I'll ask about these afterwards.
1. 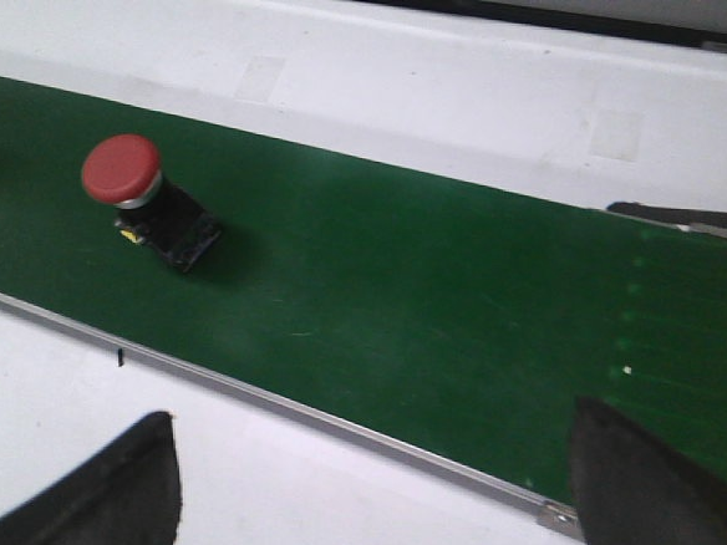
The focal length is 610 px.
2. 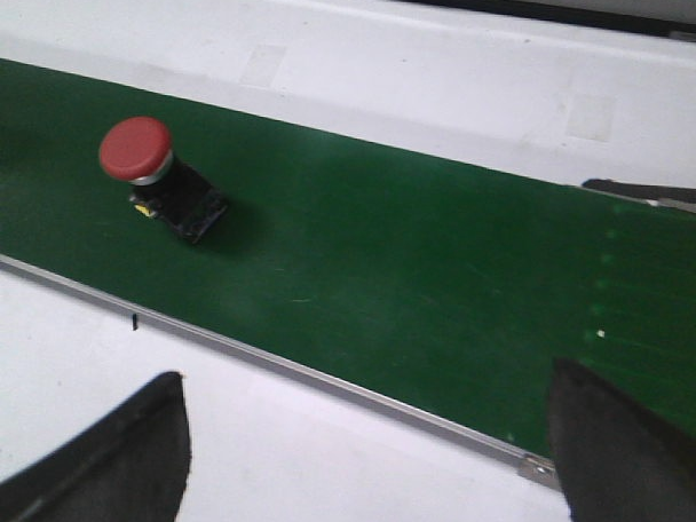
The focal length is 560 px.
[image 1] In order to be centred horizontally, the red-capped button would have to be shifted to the right.
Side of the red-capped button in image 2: left.
